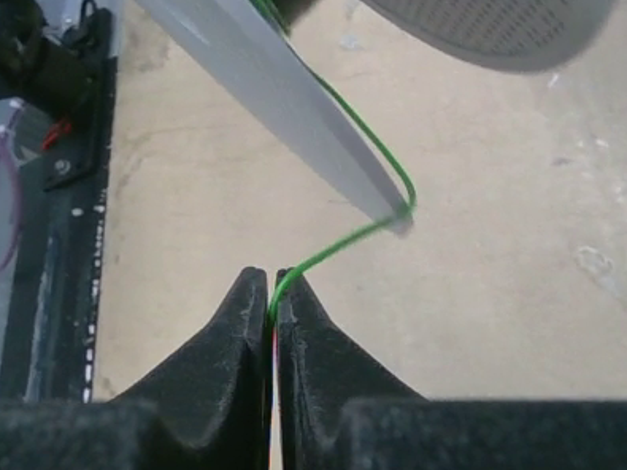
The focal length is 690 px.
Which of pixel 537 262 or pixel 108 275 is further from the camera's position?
pixel 108 275

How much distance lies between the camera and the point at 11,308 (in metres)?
0.61

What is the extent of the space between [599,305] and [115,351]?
1.144ft

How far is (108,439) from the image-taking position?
0.111ft

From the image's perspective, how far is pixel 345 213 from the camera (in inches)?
17.92

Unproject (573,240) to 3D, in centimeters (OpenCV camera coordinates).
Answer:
(13.6, 0.3, 37.0)

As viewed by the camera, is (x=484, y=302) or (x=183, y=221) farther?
(x=183, y=221)

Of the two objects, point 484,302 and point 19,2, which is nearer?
point 484,302

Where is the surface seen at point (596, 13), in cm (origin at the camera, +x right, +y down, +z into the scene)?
(6.1, -4.8, 15.0)

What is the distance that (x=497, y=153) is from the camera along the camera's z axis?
41.2 centimetres

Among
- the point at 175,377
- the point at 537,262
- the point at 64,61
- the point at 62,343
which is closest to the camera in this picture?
the point at 175,377

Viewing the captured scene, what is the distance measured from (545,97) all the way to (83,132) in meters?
0.42

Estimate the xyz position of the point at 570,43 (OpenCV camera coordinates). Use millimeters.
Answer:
(60, -45, 164)

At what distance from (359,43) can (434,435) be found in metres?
0.49

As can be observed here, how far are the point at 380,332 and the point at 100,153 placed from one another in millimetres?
342

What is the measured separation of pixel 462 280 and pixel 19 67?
420mm

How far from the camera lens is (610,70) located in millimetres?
391

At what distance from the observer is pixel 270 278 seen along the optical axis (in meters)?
0.47

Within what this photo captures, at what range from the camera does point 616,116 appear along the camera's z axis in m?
0.38

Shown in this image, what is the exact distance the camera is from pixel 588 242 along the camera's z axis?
0.37m

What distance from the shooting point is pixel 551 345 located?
14.08 inches

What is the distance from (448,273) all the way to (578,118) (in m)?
0.11

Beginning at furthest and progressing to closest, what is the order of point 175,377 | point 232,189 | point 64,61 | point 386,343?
point 64,61
point 232,189
point 386,343
point 175,377
